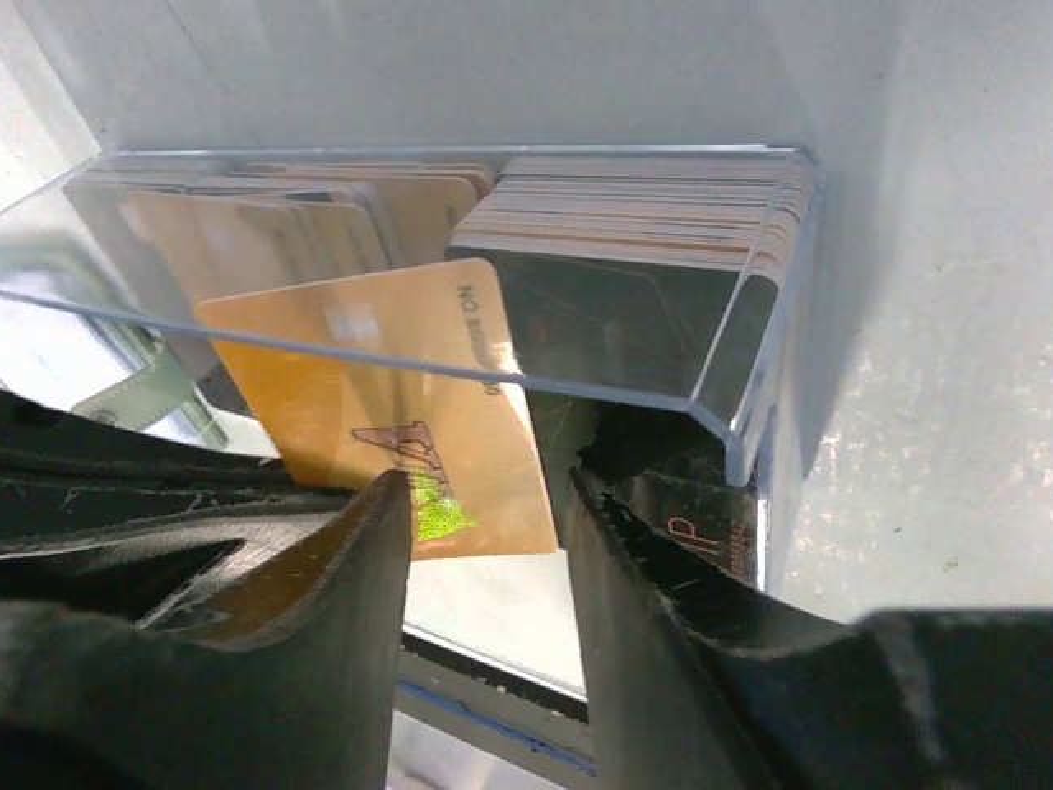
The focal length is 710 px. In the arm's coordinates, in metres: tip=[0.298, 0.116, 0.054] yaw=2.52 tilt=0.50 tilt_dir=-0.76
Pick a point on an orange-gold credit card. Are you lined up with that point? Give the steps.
Orange-gold credit card: at (359, 418)
Where the gripper would land: (487, 479)
Error right in the picture ≈ -0.021 m
Error up in the picture ≈ 0.018 m
Picture right, in the arm's axes = (cos(yaw), sin(yaw)) = (cos(2.52), sin(2.52)) = (-0.813, 0.582)
Picture up, in the arm's axes = (-sin(yaw), cos(yaw)) = (-0.582, -0.813)
Move = error right · picture right + error up · picture up = -0.021 · (-0.813, 0.582) + 0.018 · (-0.582, -0.813) = (0.007, -0.027) m
New position = tip + move = (0.298, 0.116) + (0.007, -0.027) = (0.305, 0.089) m
Distance to move = √(0.007² + (-0.027)²) = 0.028 m
Lined up (within 0.02 m)? 0.028 ≥ 0.02, so no
